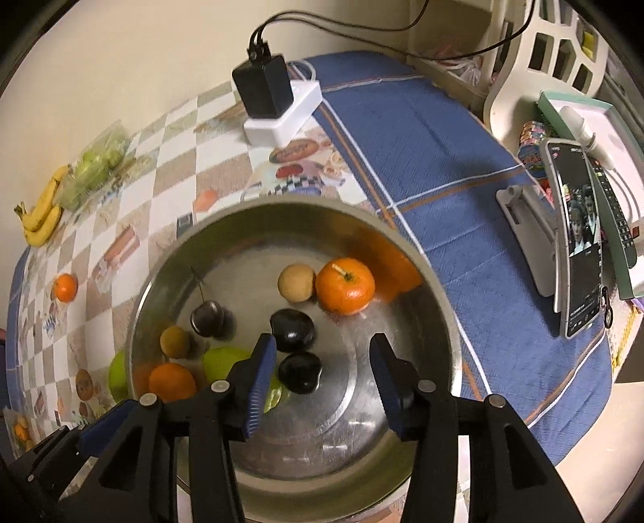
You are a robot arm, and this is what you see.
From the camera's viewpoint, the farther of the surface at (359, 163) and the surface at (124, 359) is the surface at (359, 163).
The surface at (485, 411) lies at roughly six centimetres from the camera.
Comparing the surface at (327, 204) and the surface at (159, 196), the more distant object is the surface at (159, 196).
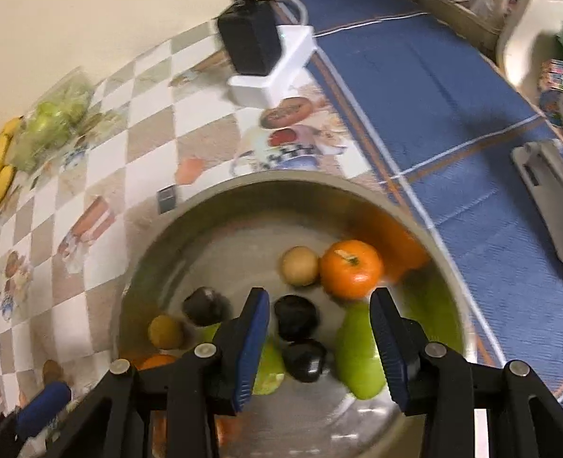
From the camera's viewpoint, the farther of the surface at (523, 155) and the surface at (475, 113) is the surface at (475, 113).
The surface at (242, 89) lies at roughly twenty-five centimetres from the camera.
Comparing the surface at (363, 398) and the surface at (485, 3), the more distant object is the surface at (485, 3).
